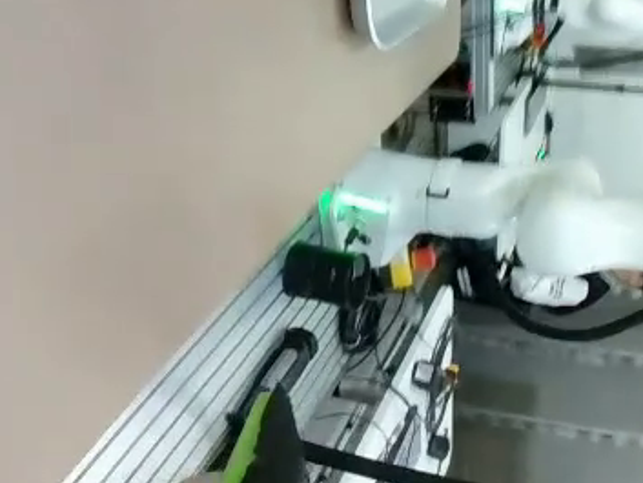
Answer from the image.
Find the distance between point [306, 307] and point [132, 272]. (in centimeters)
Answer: About 58.1 centimeters.
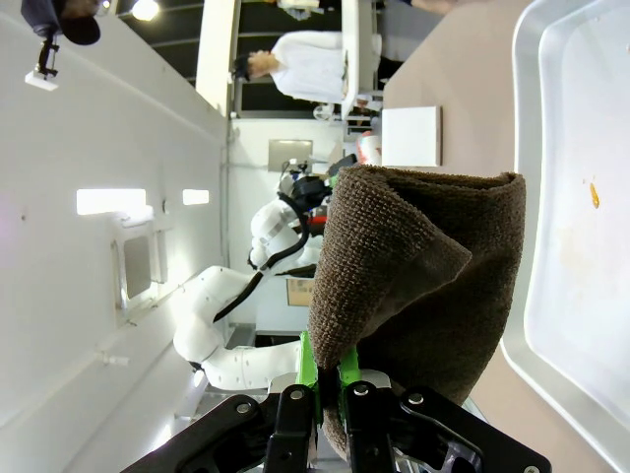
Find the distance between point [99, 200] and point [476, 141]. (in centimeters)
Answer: About 255.2 centimeters.
